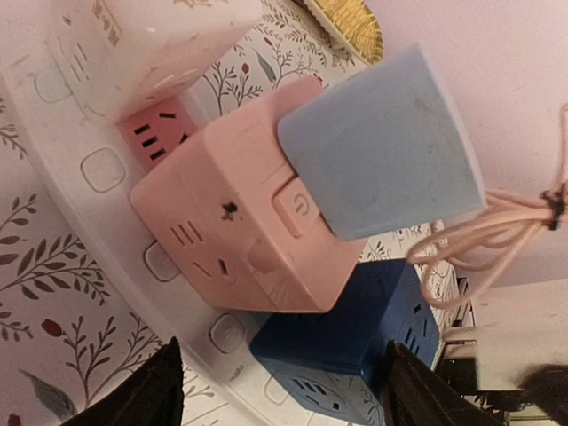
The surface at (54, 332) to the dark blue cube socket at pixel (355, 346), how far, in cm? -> 12.0 centimetres
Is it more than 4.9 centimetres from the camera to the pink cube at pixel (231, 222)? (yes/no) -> yes
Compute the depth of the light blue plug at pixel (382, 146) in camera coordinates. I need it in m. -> 0.063 metres
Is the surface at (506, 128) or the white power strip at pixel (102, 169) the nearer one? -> the white power strip at pixel (102, 169)
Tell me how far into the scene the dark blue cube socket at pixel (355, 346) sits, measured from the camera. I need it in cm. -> 9.4 centimetres
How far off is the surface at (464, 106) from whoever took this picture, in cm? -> 41.8 centimetres
